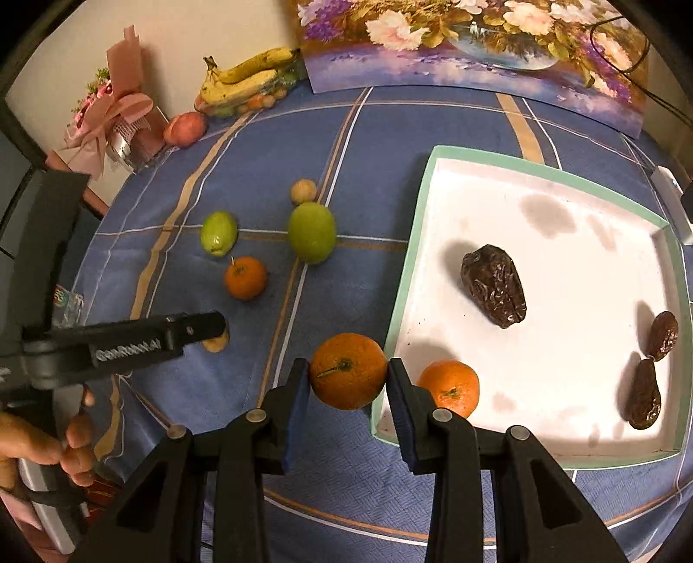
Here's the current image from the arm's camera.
**Question:** Moving the white tray near <561, 347> which way, left or right, would make it less off-centre in the picture?
A: left
B: right
**Answer:** A

**Question:** Towing the orange near <347, 374> and the small tan round fruit near <304, 190> away from the lens together, is the small tan round fruit near <304, 190> the trailing one?
A: no
B: yes
**Answer:** A

